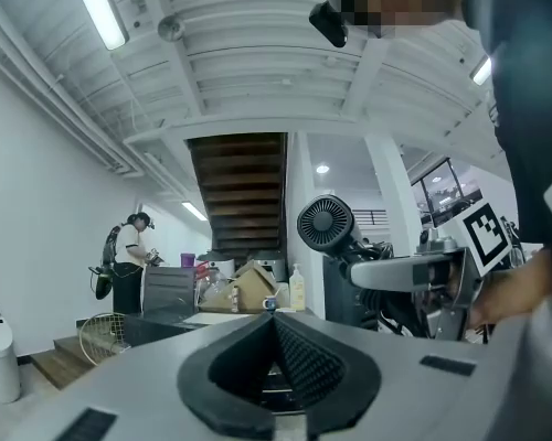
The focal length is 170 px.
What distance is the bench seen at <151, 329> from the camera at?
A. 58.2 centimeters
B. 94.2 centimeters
A. 58.2 centimeters

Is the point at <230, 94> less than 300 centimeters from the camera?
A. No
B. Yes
B. Yes

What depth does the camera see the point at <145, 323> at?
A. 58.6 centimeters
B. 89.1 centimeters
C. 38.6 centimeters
A. 58.6 centimeters

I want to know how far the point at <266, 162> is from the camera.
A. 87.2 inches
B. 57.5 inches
A. 87.2 inches

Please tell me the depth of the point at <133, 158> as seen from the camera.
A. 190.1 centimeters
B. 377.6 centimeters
A. 190.1 centimeters

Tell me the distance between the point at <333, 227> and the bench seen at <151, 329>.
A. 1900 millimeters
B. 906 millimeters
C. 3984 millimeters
B. 906 millimeters

